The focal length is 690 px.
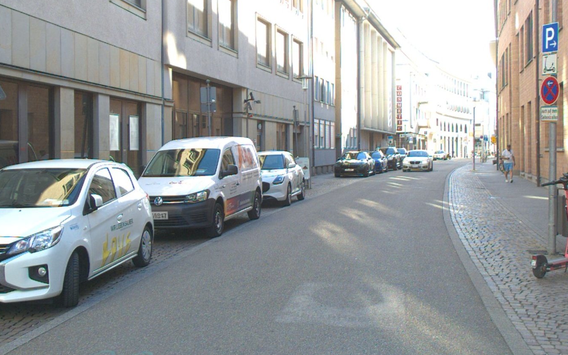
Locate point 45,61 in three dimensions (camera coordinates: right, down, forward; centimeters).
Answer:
(-463, -215, 1300)

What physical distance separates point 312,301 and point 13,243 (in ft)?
9.92

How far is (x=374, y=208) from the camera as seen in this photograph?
1716cm

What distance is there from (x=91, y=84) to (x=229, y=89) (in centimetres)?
1269

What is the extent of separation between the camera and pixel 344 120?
1930 inches

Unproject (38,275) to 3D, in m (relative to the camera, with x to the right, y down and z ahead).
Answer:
(-2.39, 0.91, 6.60)

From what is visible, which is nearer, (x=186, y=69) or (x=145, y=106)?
(x=145, y=106)

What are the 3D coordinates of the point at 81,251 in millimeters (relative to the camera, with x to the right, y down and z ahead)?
(-2212, 775, 7442)

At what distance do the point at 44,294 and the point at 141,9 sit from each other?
12.6 metres

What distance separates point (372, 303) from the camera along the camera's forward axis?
7042 millimetres

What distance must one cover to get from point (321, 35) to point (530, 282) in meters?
34.6

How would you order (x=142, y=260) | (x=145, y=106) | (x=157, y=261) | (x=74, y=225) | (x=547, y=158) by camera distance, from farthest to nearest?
1. (x=547, y=158)
2. (x=145, y=106)
3. (x=157, y=261)
4. (x=142, y=260)
5. (x=74, y=225)

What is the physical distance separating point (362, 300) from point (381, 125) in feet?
195

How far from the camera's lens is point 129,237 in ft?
28.5

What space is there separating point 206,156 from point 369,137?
161 feet

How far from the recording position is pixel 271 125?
31343 mm

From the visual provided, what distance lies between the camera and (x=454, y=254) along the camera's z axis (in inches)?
405

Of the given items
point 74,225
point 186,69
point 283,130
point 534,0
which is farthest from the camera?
point 283,130

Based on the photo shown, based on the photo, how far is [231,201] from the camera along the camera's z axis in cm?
1323

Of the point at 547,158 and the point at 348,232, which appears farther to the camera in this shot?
the point at 547,158

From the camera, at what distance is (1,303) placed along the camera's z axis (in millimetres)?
6593

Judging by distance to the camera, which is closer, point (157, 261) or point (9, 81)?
point (157, 261)

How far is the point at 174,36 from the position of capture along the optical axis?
20.2 m
